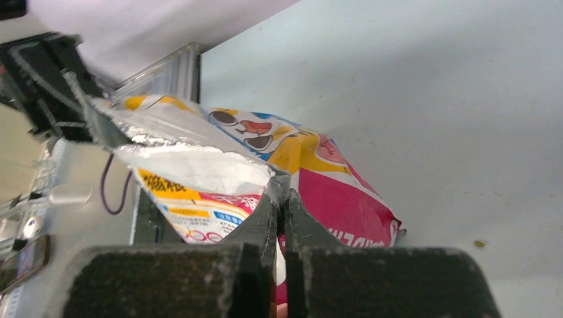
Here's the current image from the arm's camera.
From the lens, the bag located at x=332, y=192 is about nineteen centimetres away.
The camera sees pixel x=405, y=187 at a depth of thirty-five centimetres.
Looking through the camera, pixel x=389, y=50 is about forty-four centimetres away.
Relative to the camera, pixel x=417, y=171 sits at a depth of thirty-five centimetres.
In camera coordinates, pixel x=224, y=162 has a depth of fifteen centimetres.
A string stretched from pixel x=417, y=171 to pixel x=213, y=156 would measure twenty-nine centimetres.
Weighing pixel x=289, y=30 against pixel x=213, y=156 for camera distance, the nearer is pixel x=213, y=156.
